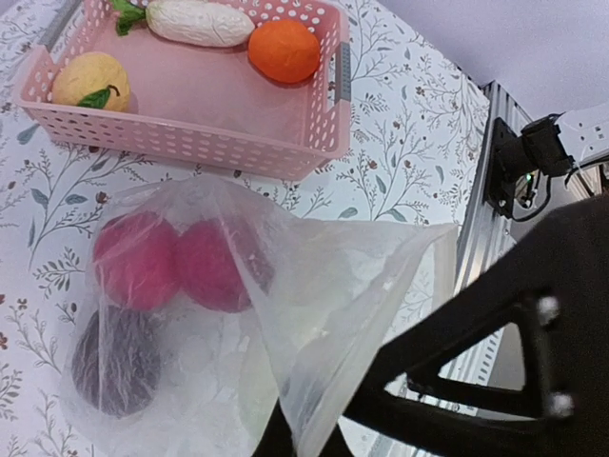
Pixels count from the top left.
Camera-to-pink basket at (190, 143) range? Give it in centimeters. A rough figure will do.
That's 25 centimeters.
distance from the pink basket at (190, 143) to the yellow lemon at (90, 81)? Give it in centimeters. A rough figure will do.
It comes to 11 centimeters.
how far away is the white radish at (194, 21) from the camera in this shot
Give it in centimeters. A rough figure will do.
I'd estimate 29 centimeters.
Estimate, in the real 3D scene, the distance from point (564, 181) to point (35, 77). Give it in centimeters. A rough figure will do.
~94 centimeters
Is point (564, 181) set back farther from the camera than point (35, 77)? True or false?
true
